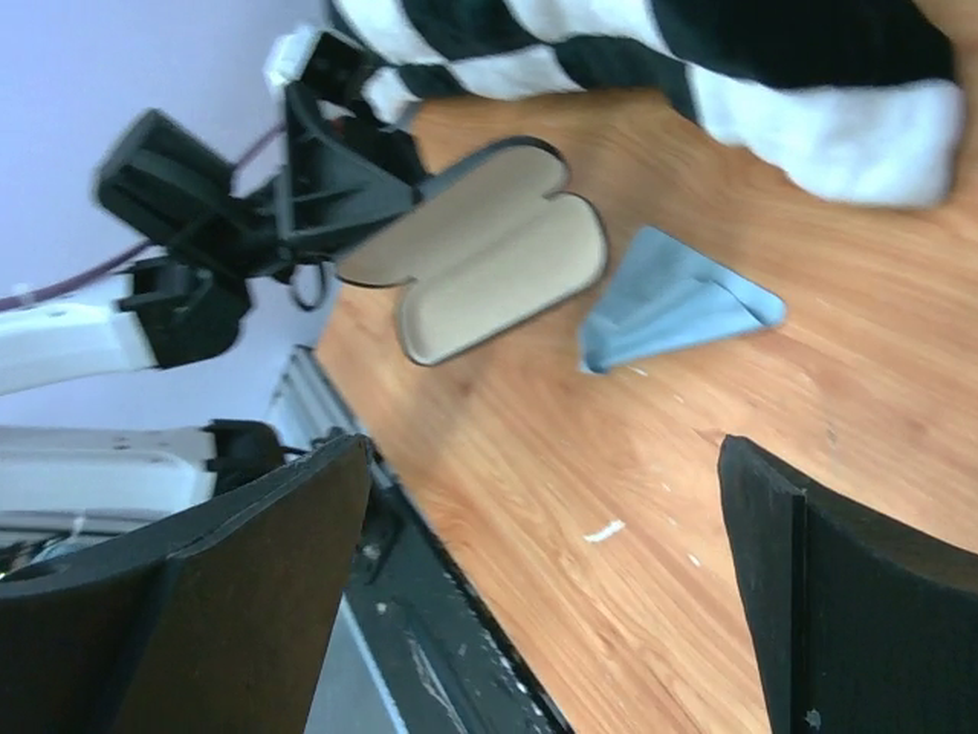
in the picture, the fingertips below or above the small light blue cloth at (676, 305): below
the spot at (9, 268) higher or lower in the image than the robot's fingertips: higher
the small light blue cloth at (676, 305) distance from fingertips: 285 millimeters
